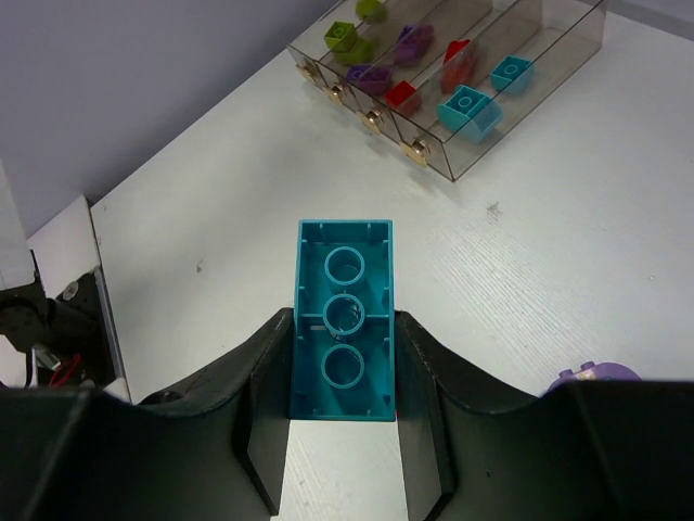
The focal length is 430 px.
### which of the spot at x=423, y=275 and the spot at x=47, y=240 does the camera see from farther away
The spot at x=47, y=240

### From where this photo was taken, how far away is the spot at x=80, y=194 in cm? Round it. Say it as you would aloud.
Seventy-four centimetres

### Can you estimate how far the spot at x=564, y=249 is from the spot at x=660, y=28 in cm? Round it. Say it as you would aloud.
Twenty-seven centimetres

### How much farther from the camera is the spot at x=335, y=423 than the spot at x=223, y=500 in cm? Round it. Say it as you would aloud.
Thirty-one centimetres

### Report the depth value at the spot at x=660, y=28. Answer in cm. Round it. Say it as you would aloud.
Forty-four centimetres

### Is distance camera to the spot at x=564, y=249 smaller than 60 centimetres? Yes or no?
Yes

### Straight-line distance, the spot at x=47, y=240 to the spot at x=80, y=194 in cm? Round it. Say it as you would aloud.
Nine centimetres

